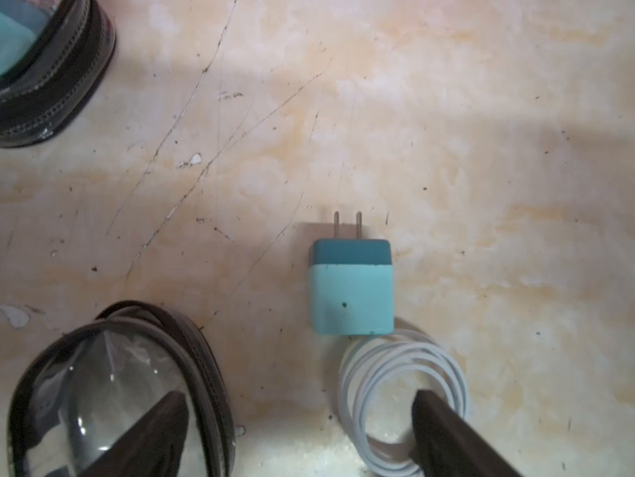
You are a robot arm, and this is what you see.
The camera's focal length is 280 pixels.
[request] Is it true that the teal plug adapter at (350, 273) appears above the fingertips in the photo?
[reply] Yes
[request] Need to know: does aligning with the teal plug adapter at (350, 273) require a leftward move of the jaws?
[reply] No
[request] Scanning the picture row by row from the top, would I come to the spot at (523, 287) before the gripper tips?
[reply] Yes
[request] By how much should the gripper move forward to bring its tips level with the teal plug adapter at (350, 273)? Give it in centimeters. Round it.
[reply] 6
